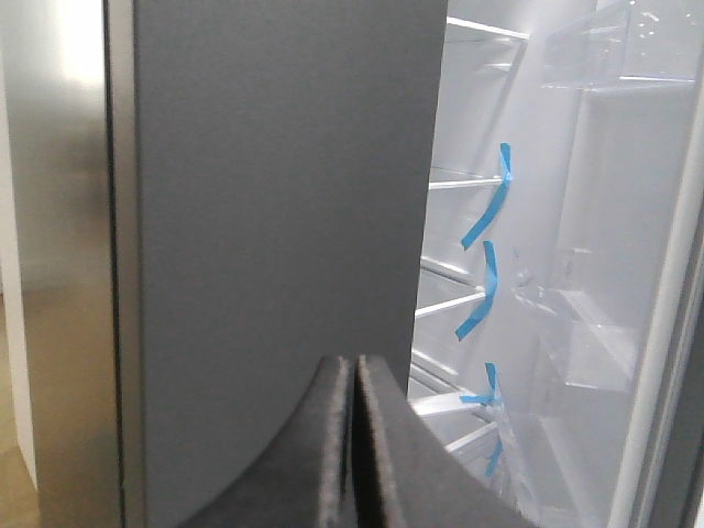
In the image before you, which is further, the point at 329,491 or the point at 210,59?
the point at 210,59

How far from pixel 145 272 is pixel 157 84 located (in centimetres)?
16.3

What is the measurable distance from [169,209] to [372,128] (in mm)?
232

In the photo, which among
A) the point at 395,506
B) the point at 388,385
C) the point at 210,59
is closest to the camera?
the point at 395,506

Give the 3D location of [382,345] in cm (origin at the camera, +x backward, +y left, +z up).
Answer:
(-67.6, -3.7, -13.3)

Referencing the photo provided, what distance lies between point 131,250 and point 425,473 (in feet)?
1.50

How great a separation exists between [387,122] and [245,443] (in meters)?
0.39

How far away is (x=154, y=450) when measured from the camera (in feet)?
1.74

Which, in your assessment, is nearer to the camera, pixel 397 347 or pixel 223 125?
pixel 223 125

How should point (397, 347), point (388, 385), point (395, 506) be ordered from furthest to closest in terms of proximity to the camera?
point (397, 347) → point (388, 385) → point (395, 506)

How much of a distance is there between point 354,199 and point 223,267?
0.16m

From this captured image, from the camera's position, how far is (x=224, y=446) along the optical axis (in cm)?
57.7

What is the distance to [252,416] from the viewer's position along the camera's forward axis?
1.933 ft

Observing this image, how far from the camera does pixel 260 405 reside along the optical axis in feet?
1.94

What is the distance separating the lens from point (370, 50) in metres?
0.56

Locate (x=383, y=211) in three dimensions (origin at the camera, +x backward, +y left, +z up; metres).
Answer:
(-0.625, -0.035, 0.032)

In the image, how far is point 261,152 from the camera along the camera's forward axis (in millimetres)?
524

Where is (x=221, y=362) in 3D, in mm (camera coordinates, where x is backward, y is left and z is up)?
(-552, 134, -125)

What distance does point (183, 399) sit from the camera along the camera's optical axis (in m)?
0.53

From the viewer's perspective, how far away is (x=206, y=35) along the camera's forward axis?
0.47m

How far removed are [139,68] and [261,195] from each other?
0.513 ft

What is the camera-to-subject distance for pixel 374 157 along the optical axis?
0.60 m

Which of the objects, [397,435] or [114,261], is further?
[114,261]
